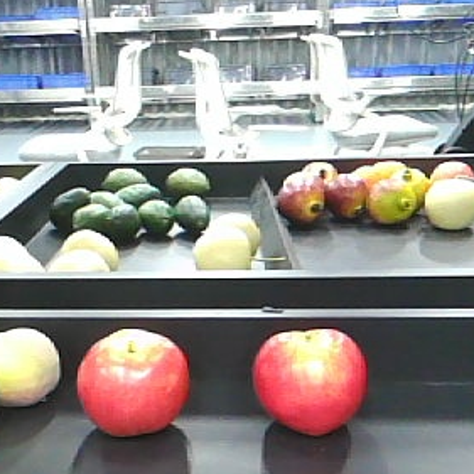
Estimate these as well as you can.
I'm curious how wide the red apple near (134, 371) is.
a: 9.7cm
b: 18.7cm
a
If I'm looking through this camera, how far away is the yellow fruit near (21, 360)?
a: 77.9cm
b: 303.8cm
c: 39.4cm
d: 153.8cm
a
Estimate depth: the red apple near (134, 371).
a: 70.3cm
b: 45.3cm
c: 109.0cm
a
